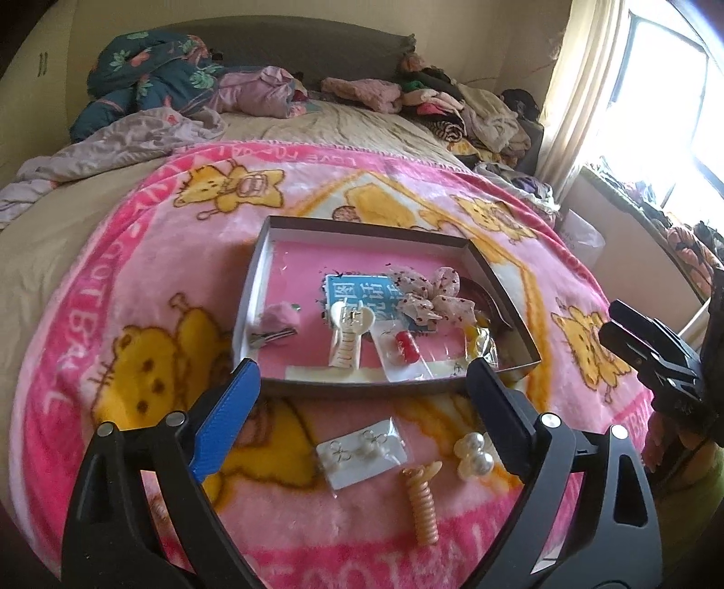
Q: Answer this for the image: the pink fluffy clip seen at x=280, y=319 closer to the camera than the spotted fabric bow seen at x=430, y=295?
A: yep
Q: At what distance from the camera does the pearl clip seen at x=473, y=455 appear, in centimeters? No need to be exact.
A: about 19 centimeters
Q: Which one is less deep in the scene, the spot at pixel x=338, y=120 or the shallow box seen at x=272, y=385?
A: the shallow box seen at x=272, y=385
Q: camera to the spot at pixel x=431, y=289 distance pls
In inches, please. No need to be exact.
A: about 12 inches
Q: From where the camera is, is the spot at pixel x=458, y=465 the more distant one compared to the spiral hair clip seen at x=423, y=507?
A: yep
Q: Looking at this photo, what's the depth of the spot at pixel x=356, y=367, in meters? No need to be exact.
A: about 0.23 meters
